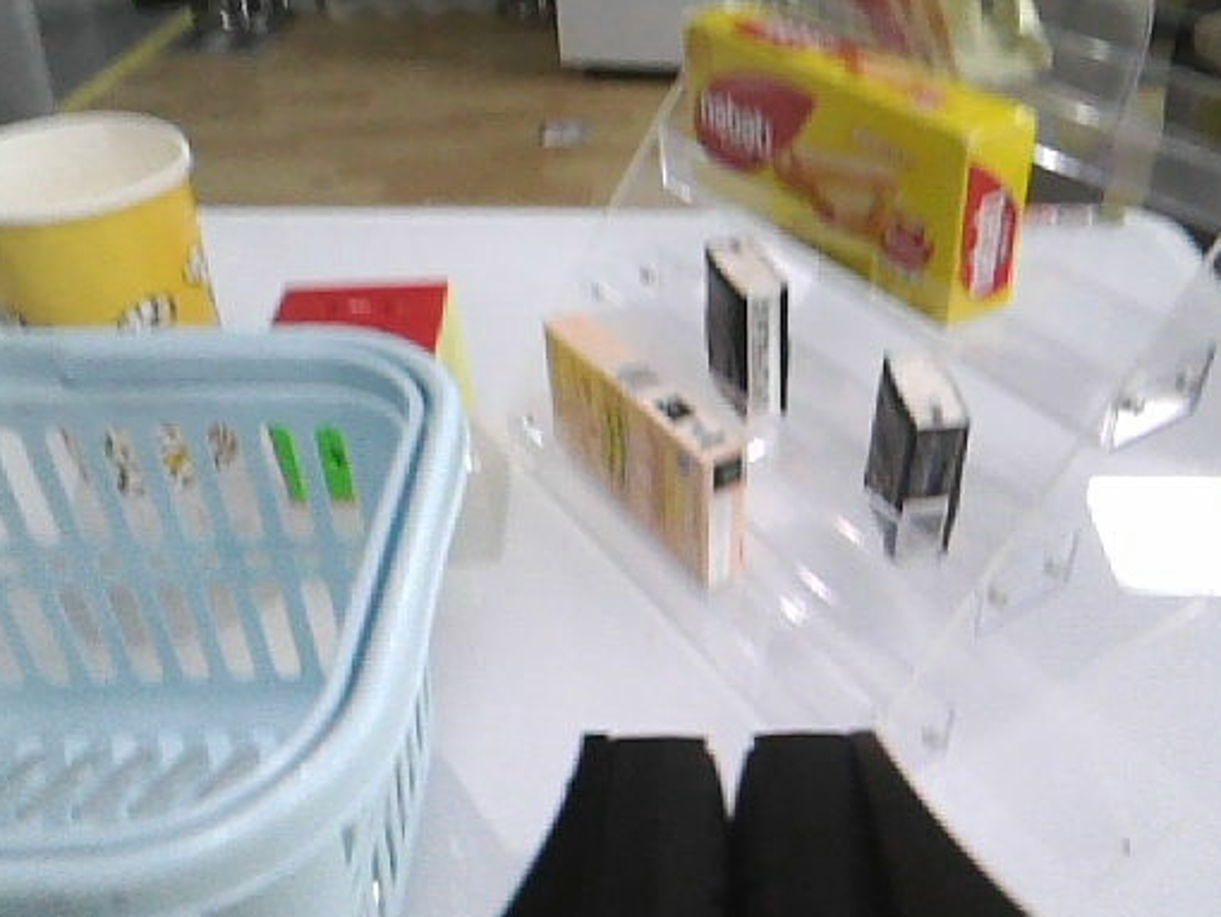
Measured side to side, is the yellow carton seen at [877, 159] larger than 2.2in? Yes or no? Yes.
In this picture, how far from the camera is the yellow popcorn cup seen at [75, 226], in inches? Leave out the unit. 20.8
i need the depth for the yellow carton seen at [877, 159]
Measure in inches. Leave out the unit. 19.3
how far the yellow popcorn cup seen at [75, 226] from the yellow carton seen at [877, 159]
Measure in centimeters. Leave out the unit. 35.4
